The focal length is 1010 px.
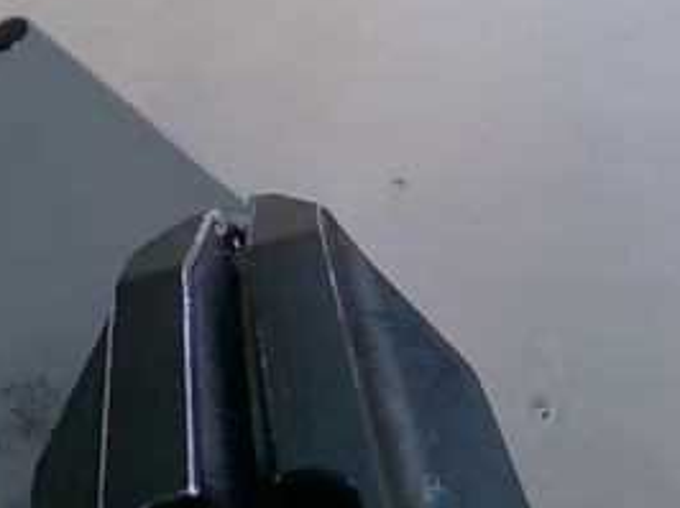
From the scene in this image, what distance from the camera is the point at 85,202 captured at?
12.8cm

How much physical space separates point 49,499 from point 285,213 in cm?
3.8

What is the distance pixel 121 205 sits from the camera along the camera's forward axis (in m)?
0.13

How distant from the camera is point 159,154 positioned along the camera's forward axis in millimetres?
135

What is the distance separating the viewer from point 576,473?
0.504 ft

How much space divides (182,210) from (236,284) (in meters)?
0.04

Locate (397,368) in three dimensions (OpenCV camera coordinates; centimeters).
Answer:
(0.4, 0.8, 7.0)

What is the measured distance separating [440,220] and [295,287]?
109 millimetres

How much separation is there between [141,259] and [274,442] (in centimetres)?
3.6

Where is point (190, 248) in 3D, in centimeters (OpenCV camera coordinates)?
(-1.4, 0.0, 9.2)

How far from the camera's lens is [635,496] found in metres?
0.15

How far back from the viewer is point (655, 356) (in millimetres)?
164

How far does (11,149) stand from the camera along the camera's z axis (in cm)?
13.5

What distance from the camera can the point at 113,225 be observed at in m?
0.12

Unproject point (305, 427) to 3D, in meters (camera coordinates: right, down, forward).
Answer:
(-0.002, 0.011, 0.066)

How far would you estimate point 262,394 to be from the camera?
7.1cm
